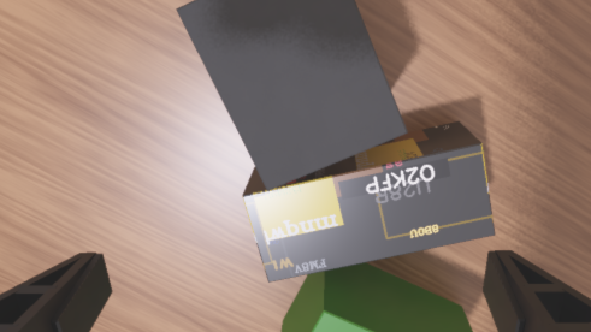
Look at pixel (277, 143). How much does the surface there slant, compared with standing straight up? ~90°.
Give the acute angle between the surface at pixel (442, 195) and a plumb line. ~90°.
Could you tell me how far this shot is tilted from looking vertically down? ~18°.
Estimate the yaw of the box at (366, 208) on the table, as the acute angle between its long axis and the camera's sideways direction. ~14°.
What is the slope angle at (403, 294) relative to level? ~90°.
